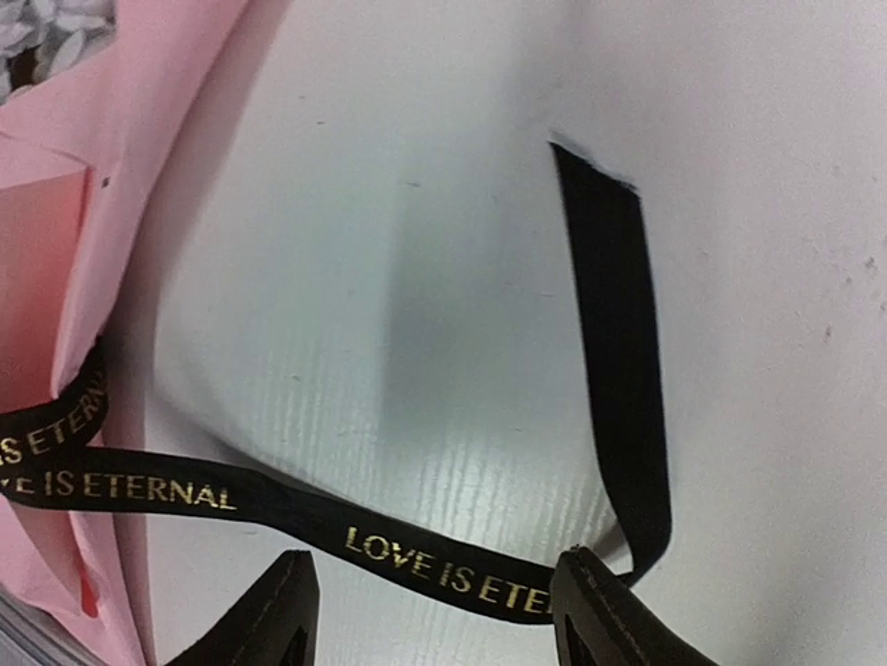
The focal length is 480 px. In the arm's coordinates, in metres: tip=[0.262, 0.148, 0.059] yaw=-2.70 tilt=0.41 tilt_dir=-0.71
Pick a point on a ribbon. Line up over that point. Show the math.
Ribbon: pixel (444, 555)
Going straight down, the gripper lands at: (473, 467)
Error right in the image ≈ -0.009 m
Error up in the image ≈ -0.036 m
Image right, in the arm's axes = (cos(yaw), sin(yaw)) = (cos(-2.70), sin(-2.70)) = (-0.904, -0.427)
Image up, in the arm's axes = (-sin(yaw), cos(yaw)) = (0.427, -0.904)
Move = error right * image right + error up * image up = -0.009 * (-0.904, -0.427) + (-0.036) * (0.427, -0.904) = (-0.007, 0.036) m
Goal = tip + move = (0.262, 0.148) + (-0.007, 0.036) = (0.255, 0.184) m
Length of the move = sqrt((-0.007)^2 + 0.036^2) = 0.037 m
Lined up to begin with (within 0.02 m)? 0.037 >= 0.02, so no
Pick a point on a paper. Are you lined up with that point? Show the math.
Paper: pixel (83, 278)
Going straight down, the gripper lands at: (473, 467)
Error right in the image ≈ -0.124 m
Error up in the image ≈ 0.067 m
Image right, in the arm's axes = (cos(yaw), sin(yaw)) = (cos(-2.70), sin(-2.70)) = (-0.904, -0.427)
Image up, in the arm's axes = (-sin(yaw), cos(yaw)) = (0.427, -0.904)
Move = error right * image right + error up * image up = -0.124 * (-0.904, -0.427) + 0.067 * (0.427, -0.904) = (0.141, -0.008) m
Goal = tip + move = (0.262, 0.148) + (0.141, -0.008) = (0.403, 0.140) m
Length of the move = sqrt(0.141^2 + (-0.008)^2) = 0.141 m
Lined up (within 0.02 m)? 0.141 >= 0.02, so no
